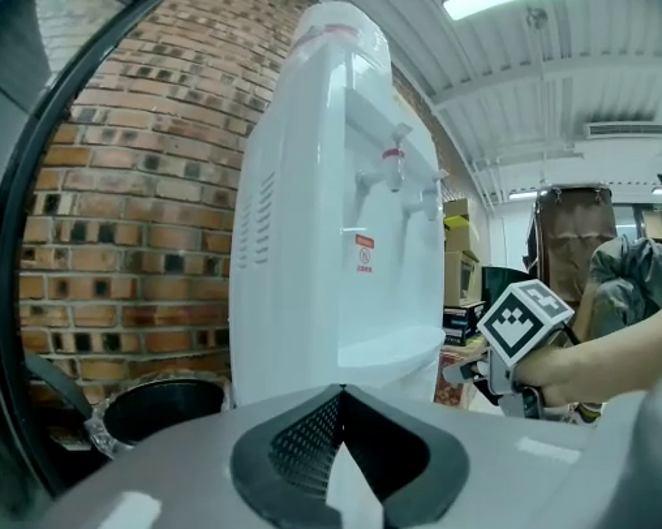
> How far back from the lens is the spot at pixel (197, 405)? Tell me briefly.
0.321 m or so.
> What distance separates the spot at pixel (308, 271) from the camera? Answer in a sentence.
I'd say 0.148 m.
> Need depth of the spot at pixel (446, 153) from the camera. Answer in a sentence.
It's about 1.902 m away.
> Give me the depth of the spot at pixel (430, 215). Tell me briefly.
Approximately 0.279 m.
> distance the spot at pixel (471, 130) and the spot at pixel (173, 249)
Answer in a sentence.
The distance is about 3.890 m.
> What's the distance between the spot at pixel (430, 215) and the spot at pixel (216, 309)? Tell me briefly.
Best guess: 0.504 m.
> how far is the spot at pixel (446, 153) from the spot at pixel (197, 405) in real life
Answer in a sentence.
My estimate is 2.744 m.
